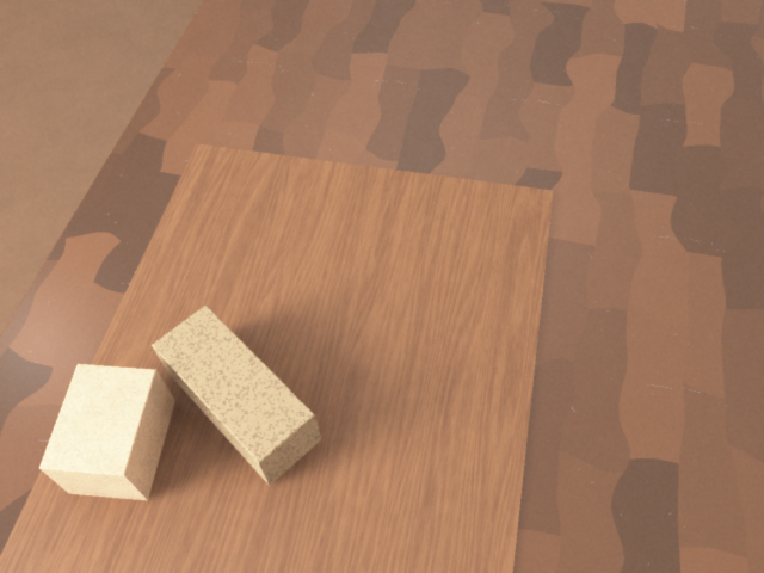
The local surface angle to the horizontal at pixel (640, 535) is 0 deg.
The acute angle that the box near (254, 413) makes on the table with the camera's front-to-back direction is 41 deg.
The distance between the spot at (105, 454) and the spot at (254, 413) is 0.10 m.
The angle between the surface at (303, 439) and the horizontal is 90 deg.
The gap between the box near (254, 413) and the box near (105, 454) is 0.01 m.
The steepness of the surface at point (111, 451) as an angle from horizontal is 0 deg.
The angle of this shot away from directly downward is 34 deg.
